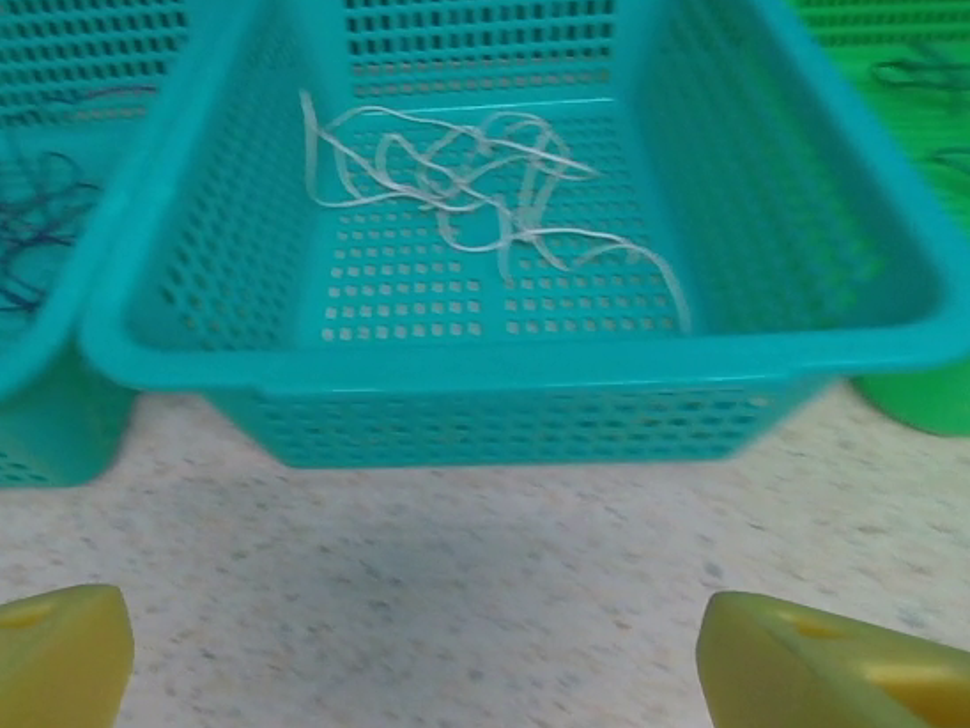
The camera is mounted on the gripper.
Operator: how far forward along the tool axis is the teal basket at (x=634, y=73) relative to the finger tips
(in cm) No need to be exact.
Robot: 41
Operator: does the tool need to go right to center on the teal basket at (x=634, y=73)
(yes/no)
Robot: yes
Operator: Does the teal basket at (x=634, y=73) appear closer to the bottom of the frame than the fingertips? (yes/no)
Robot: no
